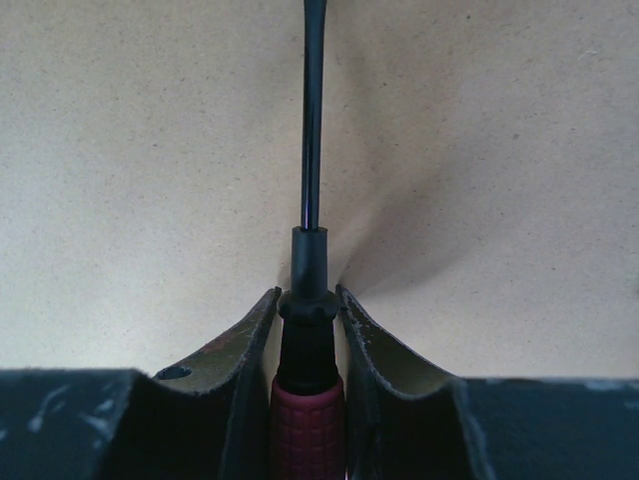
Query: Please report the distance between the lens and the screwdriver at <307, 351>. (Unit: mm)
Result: Depth: 112 mm.
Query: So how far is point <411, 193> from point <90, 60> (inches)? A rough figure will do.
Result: About 4 in.
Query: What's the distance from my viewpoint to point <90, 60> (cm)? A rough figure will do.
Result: Depth: 12 cm.
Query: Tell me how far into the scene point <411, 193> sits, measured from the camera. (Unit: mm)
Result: It's roughly 127 mm from the lens.
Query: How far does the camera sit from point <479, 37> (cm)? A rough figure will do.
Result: Estimated at 10 cm.
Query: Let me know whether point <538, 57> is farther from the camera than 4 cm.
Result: Yes.
